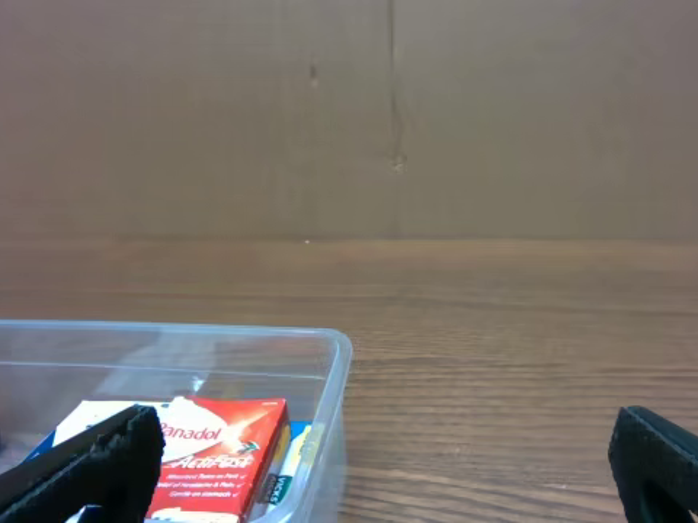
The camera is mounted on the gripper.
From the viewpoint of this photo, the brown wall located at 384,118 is 58.4 cm away.
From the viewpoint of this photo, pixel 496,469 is 29.6 cm away.
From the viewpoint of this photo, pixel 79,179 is 72.4 cm away.
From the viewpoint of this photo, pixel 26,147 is 72.1 cm away.
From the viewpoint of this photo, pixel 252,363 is 30.9 cm away.
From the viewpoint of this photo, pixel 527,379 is 36.7 cm away.
